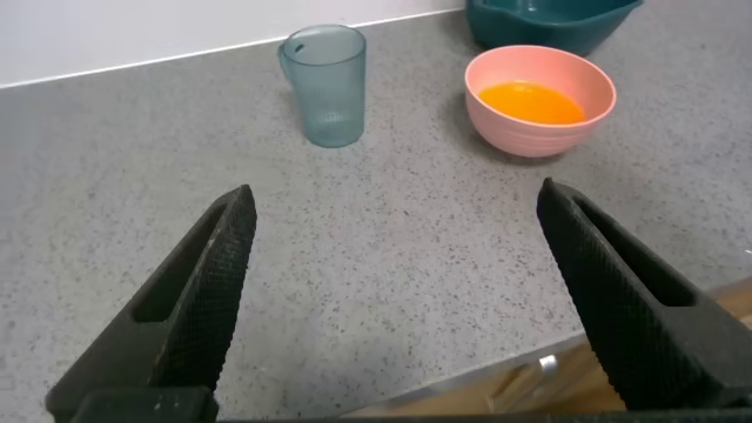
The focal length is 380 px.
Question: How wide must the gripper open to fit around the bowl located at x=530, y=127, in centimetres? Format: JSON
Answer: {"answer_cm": 14.2}

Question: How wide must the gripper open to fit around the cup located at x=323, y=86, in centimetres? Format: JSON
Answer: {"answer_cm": 7.4}

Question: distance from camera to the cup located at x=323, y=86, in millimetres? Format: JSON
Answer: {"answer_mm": 368}

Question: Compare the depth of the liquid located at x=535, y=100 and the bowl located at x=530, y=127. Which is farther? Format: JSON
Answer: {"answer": "liquid"}

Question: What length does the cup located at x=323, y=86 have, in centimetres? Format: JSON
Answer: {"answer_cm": 13.0}

